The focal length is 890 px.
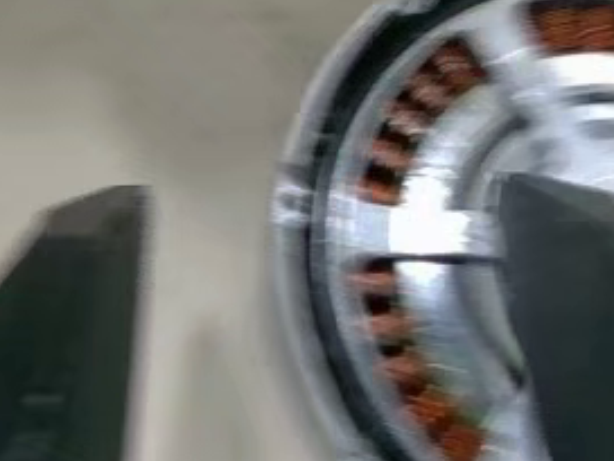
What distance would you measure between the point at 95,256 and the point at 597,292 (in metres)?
0.046

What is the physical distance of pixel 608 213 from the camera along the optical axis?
0.090 m

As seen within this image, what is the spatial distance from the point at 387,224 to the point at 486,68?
0.090 ft

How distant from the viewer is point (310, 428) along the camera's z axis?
0.132 m

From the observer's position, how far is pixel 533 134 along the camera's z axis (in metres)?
0.130

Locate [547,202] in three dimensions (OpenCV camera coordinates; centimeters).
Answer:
(2.6, -0.3, 10.2)

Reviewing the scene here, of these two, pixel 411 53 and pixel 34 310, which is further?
pixel 411 53

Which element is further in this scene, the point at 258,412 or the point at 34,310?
the point at 258,412

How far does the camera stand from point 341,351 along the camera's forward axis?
0.131 meters

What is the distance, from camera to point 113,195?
106 mm

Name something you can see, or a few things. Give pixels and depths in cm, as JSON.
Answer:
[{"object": "rotor", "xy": [610, 127], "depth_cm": 12.5}, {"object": "housing", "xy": [407, 249], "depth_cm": 13.2}]

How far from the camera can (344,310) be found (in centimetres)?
13.1

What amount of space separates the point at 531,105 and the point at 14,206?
0.259 ft

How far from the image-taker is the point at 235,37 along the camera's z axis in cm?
14.7

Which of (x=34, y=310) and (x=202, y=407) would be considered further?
(x=202, y=407)

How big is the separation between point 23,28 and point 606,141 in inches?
3.62

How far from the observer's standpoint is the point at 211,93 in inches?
5.67

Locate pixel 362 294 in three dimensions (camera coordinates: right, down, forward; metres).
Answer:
(0.008, 0.009, 0.132)
